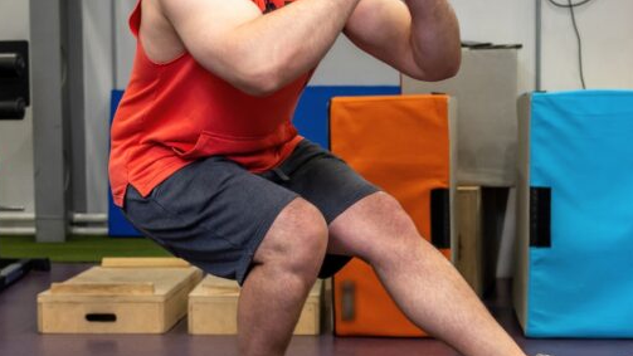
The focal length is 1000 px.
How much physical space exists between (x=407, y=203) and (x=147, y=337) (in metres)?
1.16

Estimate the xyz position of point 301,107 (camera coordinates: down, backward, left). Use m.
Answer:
(-0.45, -6.31, 0.10)

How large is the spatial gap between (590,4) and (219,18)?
131 inches

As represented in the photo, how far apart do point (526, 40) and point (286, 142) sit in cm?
283

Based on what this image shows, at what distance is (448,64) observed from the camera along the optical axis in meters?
2.26

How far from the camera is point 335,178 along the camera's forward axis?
2158 millimetres

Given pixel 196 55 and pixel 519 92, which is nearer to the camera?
pixel 196 55

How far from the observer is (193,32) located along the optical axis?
1861 mm

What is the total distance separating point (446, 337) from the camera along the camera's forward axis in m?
1.95

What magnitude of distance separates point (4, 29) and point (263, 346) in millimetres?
5231

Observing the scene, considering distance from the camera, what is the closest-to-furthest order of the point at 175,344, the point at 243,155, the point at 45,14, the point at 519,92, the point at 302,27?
the point at 302,27 < the point at 243,155 < the point at 175,344 < the point at 519,92 < the point at 45,14

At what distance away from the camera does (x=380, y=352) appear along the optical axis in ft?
12.1

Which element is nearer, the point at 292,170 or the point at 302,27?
the point at 302,27

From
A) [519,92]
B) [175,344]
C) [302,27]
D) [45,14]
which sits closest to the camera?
[302,27]

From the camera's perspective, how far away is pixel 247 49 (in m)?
1.78

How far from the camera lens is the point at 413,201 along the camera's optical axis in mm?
3845

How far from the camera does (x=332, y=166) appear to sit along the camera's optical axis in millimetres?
2216

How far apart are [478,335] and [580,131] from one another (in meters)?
2.02

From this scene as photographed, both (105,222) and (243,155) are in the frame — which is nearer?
(243,155)

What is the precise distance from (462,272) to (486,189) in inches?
25.2

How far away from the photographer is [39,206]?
641 centimetres

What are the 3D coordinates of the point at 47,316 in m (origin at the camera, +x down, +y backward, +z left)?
(0.57, -4.04, 1.10)

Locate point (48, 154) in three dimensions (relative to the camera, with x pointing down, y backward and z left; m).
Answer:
(-0.15, -6.35, 1.73)
